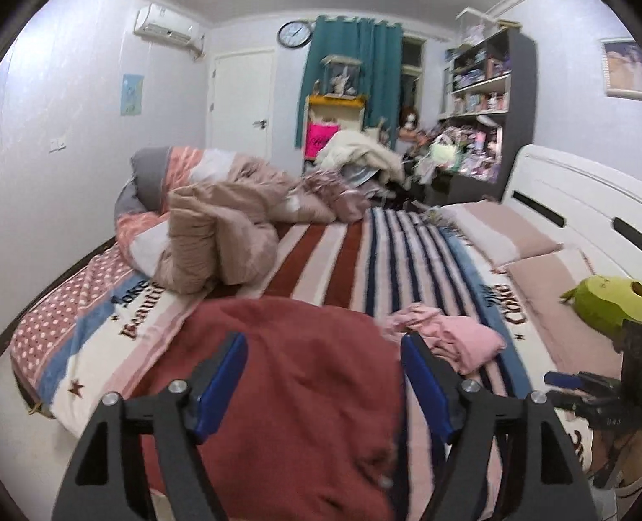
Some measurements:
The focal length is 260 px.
1. How far away from the viewer does the dark red garment at 292,386 sit in m? Number only.
0.157
2. what is distance between the spot at 243,434 and the crumpled pink garment at 455,335
(in m) Number only.
0.482
3. the depth at the crumpled pink garment at 455,335 in m? Number only.
0.468
4. How far away from the viewer does the spot at 152,265 sit in m? Number only.
0.622
5. From this vantage point, how far off is the spot at 291,139 in m? Number only.
2.890
6. what depth is the spot at 320,245 at
(in m) Number only.
0.930
